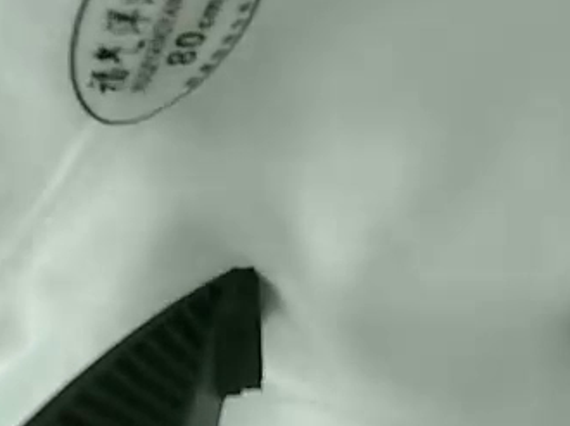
Q1. Compare the point at (460, 30) with the point at (280, 254): which one is closer to the camera? Answer in JSON.
A1. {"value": "point at (460, 30)"}

Q2. Tell me the distance from the camera to the point at (232, 54). Report lengths in m. Answer in JSON.
A2. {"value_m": 0.125}

Q3. What depth would a depth sensor at the camera report for the point at (522, 200) in m? Answer in JSON.
A3. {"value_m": 0.140}

Q4. At what distance from the camera does the point at (149, 112) appear in m? Answer in JSON.
A4. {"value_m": 0.130}

